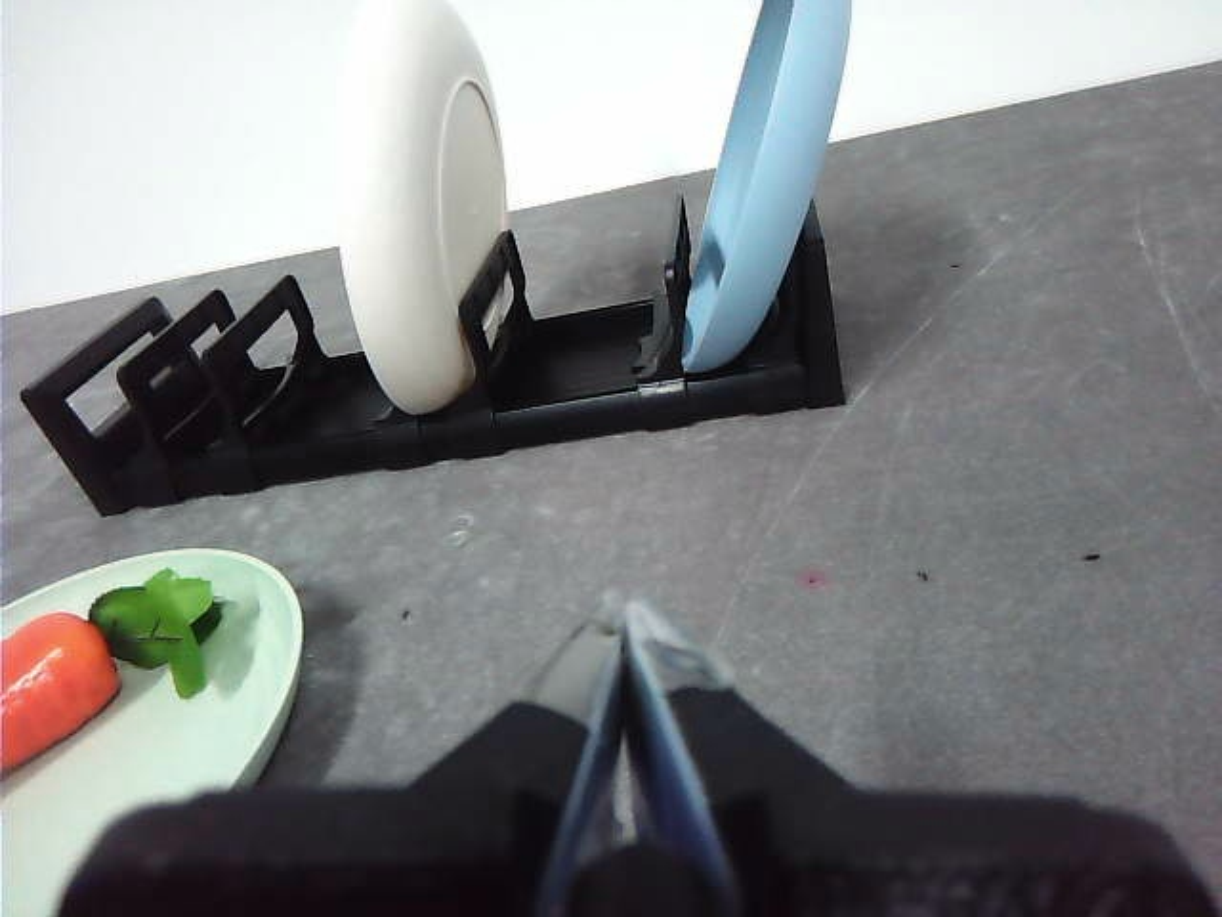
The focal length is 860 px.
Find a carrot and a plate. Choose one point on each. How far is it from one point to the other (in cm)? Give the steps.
Carrot: pixel (58, 677), depth ≈ 31.0 cm
Plate: pixel (155, 746), depth ≈ 30.9 cm
Gap across the image ≈ 4.3 cm
Depth gap = 31.0 - 30.9 = 0.1 cm
Straight-line distance = √(gap across the image² + depth gap²) = √(4.3² + 0.1²) = 4.3 cm
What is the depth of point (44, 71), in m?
0.741
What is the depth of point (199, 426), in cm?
46.8
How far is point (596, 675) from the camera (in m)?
0.103
